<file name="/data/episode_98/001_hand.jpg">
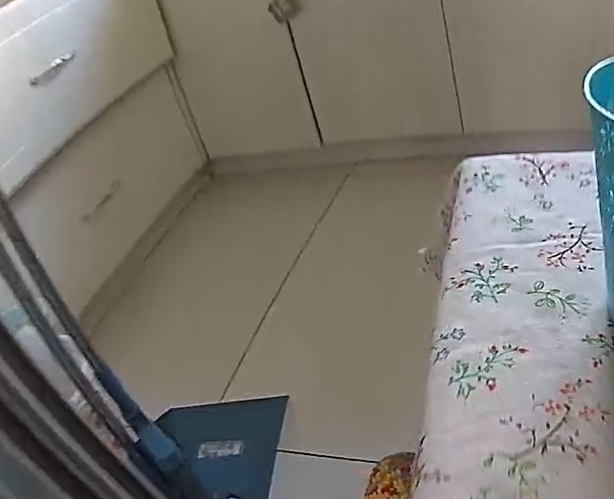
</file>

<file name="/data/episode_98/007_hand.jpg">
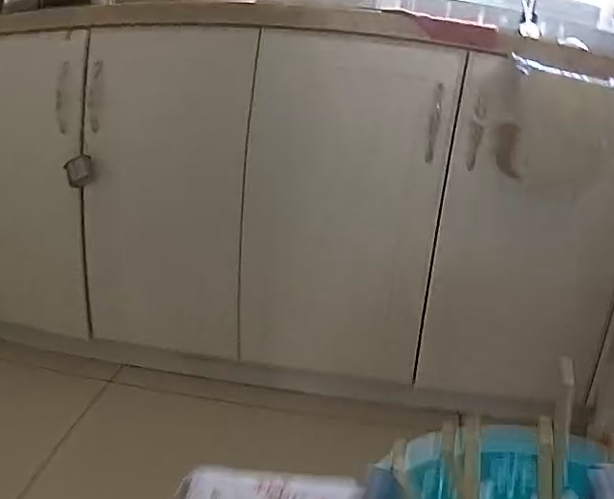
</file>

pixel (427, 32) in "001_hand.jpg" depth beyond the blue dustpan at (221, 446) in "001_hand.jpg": 0.29 meters.
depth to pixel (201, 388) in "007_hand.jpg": 1.26 meters.
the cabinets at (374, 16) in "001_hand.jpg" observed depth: 1.24 meters.
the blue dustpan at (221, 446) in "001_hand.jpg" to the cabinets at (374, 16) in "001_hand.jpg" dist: 0.93 meters.
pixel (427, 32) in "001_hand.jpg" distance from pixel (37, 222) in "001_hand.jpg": 0.91 meters.
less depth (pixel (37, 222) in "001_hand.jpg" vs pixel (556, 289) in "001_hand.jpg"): Pixel (556, 289) in "001_hand.jpg".
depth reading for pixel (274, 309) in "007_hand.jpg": 1.17 meters.
